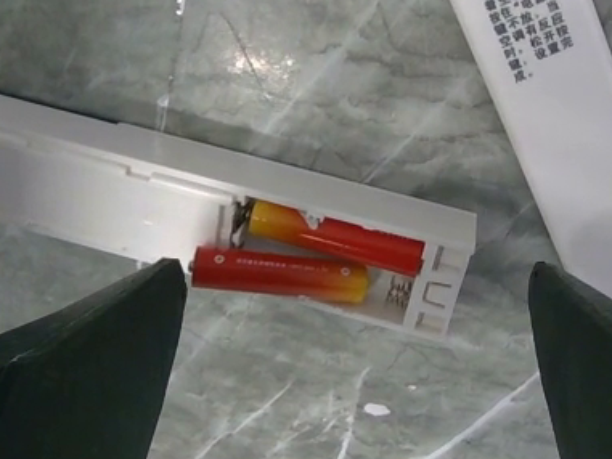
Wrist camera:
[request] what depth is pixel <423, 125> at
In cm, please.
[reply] ~16 centimeters
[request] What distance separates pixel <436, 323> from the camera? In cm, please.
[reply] ~16 centimeters
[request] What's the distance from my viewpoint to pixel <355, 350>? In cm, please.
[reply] ~20 centimeters
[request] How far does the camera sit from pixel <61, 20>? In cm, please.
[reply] ~17 centimeters
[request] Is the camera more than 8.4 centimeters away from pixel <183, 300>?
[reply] yes
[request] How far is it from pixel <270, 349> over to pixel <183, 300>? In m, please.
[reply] ~0.06 meters
